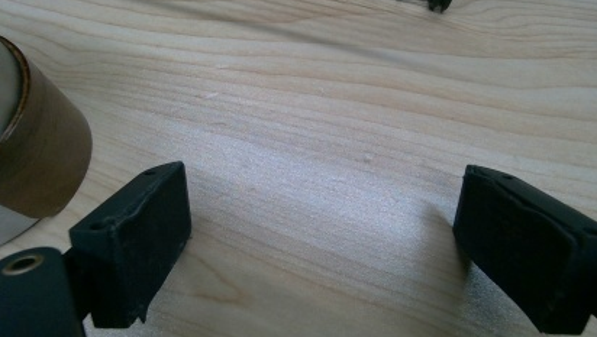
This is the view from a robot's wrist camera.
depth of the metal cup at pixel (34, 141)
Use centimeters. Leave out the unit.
9

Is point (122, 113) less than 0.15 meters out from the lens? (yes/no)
Yes.

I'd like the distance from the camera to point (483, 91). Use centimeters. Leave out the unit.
13

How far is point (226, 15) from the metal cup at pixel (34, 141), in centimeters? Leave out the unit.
9

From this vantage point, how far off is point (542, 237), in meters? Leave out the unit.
0.06

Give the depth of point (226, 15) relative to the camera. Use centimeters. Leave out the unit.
14

